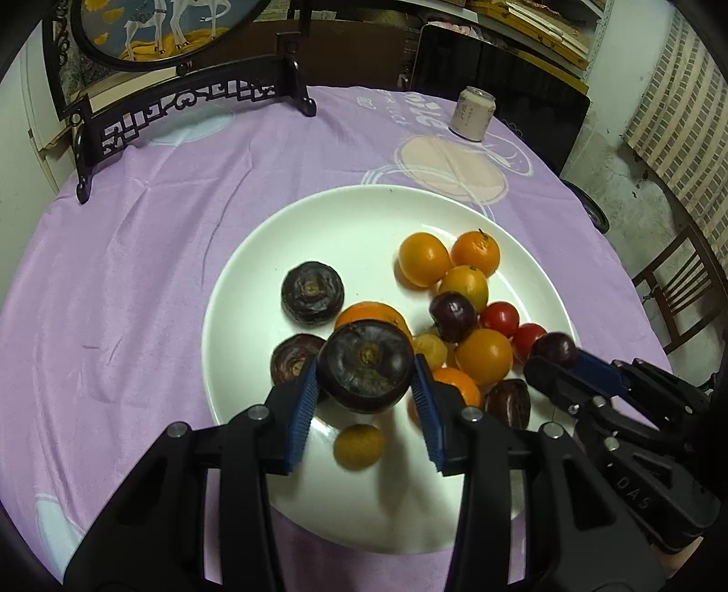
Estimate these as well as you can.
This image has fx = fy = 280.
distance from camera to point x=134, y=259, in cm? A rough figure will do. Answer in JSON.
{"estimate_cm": 18}
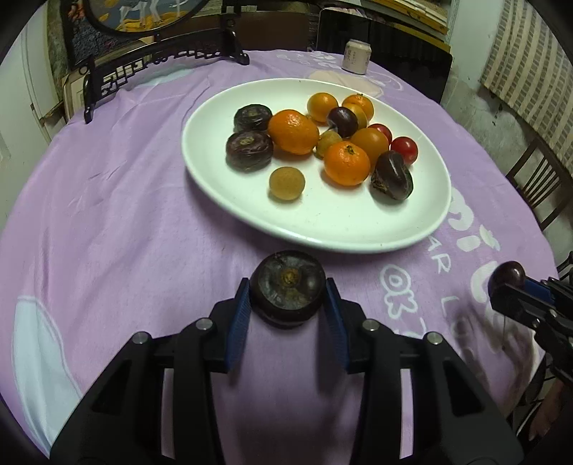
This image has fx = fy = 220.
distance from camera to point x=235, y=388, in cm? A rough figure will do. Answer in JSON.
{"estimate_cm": 9}
